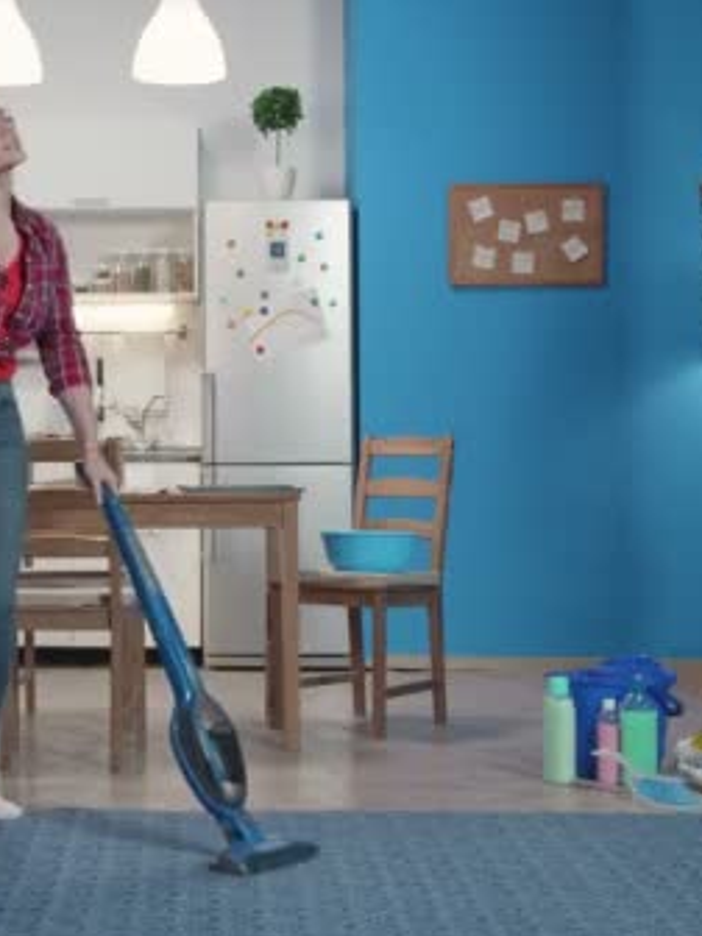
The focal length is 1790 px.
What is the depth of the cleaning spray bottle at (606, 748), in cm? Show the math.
Edge pixels: (605, 698), (608, 789)
Actual span ≈ 20.9 cm
Span in the image = √((608 - 605)² + (789 - 698)²) = 91 px
Distance = focal length × actual span / span in the image = 1790 × 20.9 / 91 = 411.1 cm
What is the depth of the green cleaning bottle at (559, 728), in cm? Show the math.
Edge pixels: (560, 672), (559, 784)
Actual span ≈ 26.0 cm
Span in the image = √((560 - 559)² + (784 - 672)²) = 112 px
Distance = focal length × actual span / span in the image = 1790 × 26.0 / 112 = 415.5 cm
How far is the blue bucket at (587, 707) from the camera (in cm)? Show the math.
Edge pixels: (594, 664), (594, 780)
Actual span ≈ 26.9 cm
Span in the image = 780 - 664 = 116 px
Distance = focal length × actual span / span in the image = 1790 × 26.9 / 116 = 415.1 cm
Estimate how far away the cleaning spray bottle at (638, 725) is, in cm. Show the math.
Edge pixels: (635, 680), (634, 780)
Actual span ≈ 22.8 cm
Span in the image = √((635 - 634)² + (780 - 680)²) = 100 px
Distance = focal length × actual span / span in the image = 1790 × 22.8 / 100 = 408.1 cm
